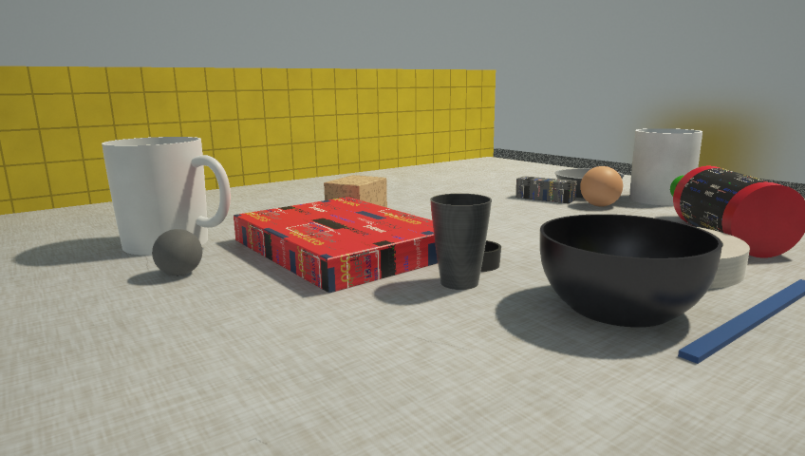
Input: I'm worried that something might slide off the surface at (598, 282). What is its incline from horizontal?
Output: approx. 80 degrees
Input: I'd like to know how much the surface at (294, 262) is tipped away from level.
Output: approx. 90 degrees
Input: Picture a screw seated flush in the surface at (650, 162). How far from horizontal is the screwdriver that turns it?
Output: approx. 0 degrees
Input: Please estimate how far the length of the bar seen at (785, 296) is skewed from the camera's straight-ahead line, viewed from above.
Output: approx. 53 degrees
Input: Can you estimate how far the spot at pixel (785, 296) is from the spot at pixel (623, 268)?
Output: approx. 16.1 centimetres
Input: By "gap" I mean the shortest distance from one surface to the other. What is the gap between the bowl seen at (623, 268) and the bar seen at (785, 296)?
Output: approx. 1.8 centimetres
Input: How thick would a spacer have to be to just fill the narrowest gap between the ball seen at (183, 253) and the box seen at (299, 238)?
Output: approx. 5.7 centimetres
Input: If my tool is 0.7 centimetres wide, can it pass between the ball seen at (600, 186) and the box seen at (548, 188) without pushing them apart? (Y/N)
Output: Y
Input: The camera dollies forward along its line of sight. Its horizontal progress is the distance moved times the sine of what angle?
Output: approx. 75 degrees
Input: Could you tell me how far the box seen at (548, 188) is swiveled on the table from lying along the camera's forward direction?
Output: approx. 54 degrees
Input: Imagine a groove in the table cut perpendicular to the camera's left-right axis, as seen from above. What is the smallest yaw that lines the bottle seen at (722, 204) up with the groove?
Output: approx. 2 degrees
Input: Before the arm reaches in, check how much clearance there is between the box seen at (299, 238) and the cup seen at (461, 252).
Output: approx. 2.8 centimetres
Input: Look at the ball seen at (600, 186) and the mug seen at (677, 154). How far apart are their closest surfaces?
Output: approx. 3.6 centimetres
